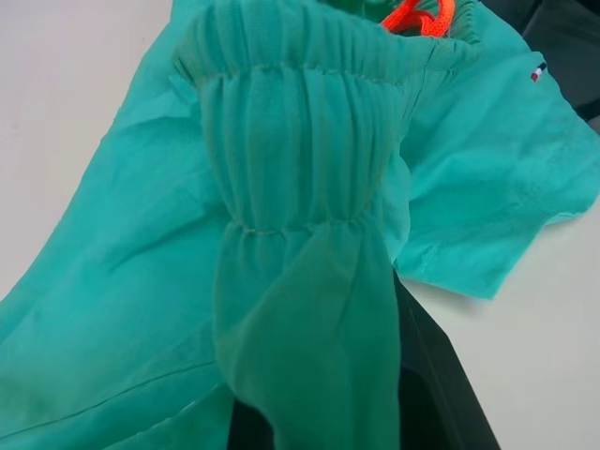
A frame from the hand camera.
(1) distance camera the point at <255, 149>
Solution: 62 millimeters or so.
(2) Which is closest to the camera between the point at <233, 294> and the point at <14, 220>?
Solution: The point at <233, 294> is the nearer one.
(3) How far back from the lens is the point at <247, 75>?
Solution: About 62 millimeters from the camera.
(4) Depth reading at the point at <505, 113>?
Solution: Approximately 142 millimeters.
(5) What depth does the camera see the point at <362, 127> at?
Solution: It's about 66 millimeters away.
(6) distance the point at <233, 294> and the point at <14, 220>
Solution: It comes to 227 millimeters.
